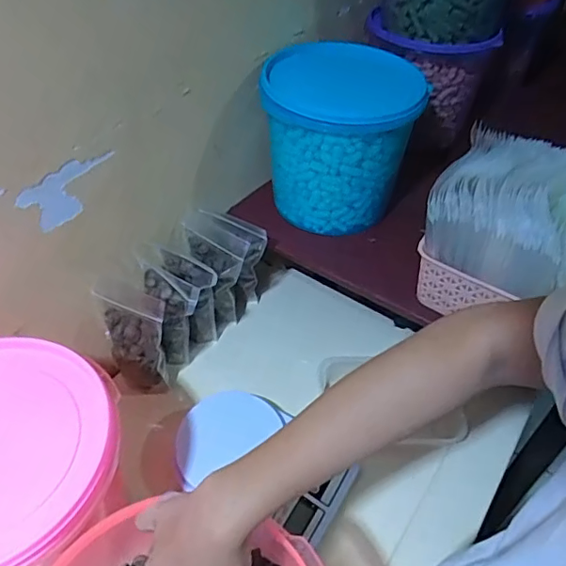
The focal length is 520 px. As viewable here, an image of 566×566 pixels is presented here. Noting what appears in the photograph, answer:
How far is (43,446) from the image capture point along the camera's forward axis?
434 millimetres

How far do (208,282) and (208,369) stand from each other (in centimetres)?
13.5

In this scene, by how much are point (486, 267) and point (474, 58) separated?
410 mm

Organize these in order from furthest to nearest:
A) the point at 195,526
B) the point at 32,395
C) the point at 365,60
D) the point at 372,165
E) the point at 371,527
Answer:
the point at 365,60 > the point at 372,165 > the point at 371,527 > the point at 32,395 > the point at 195,526

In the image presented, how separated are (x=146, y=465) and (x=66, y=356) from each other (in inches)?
10.53

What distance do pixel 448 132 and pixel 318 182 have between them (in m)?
0.333

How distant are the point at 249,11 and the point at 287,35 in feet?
0.276

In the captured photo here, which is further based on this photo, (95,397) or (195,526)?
(95,397)

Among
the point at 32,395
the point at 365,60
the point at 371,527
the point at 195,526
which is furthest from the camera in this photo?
the point at 365,60

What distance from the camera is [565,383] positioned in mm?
285

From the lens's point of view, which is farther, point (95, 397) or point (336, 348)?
point (336, 348)

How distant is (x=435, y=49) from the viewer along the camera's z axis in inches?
29.48

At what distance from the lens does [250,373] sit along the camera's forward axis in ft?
2.385

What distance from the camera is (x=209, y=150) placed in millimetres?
742

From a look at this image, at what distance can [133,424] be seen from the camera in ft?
2.330

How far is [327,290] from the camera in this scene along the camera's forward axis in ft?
2.635

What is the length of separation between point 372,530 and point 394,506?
0.120ft

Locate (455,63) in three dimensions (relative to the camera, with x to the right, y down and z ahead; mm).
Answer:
(257, -327, 778)

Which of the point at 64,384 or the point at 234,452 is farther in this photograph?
the point at 234,452

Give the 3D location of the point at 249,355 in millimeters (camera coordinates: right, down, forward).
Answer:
(-47, 103, 736)

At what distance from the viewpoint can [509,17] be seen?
2.692ft

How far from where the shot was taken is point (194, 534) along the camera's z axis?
0.319 m

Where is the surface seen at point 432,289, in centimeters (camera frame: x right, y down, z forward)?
(17.5, 0.7, 61.5)
